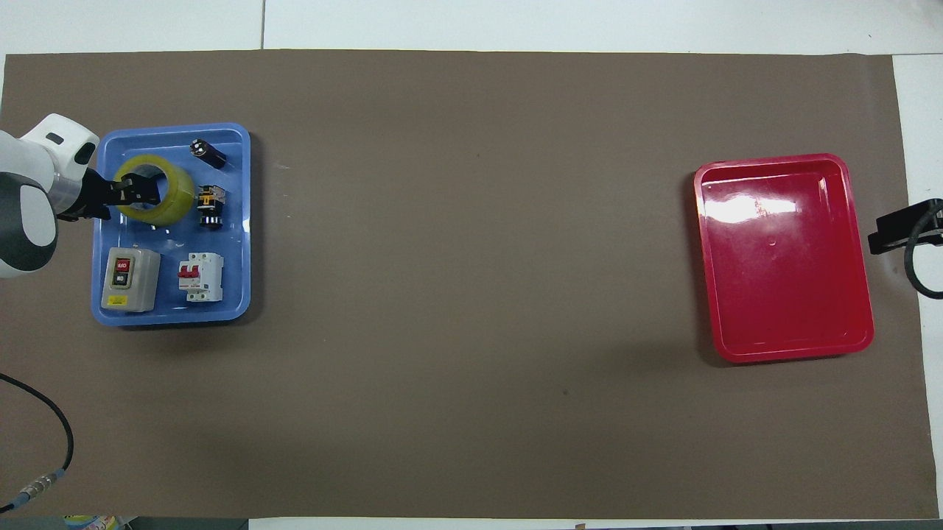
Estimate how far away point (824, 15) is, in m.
0.91
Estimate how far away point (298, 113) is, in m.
0.89
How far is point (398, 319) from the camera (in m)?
0.85
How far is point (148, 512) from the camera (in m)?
0.81
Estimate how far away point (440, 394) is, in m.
0.84
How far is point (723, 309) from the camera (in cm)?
83.2
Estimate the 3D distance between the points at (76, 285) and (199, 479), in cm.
38.6
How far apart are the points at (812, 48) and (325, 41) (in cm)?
87.0
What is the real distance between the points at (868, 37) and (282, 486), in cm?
127.8
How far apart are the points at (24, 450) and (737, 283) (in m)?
1.20
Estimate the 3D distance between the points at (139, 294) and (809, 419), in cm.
110.4
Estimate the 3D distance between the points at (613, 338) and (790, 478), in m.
0.36
